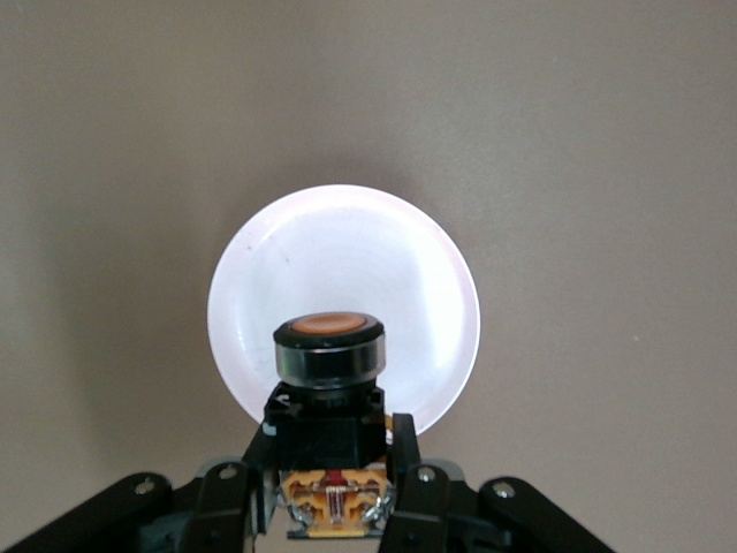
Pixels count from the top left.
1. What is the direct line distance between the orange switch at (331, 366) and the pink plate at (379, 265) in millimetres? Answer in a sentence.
The real-world distance between the orange switch at (331, 366) and the pink plate at (379, 265) is approximately 174mm.
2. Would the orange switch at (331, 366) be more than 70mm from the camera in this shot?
yep
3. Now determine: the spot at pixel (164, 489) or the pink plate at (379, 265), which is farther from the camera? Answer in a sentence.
In this photo, of the spot at pixel (164, 489) and the pink plate at (379, 265), the more distant one is the pink plate at (379, 265).
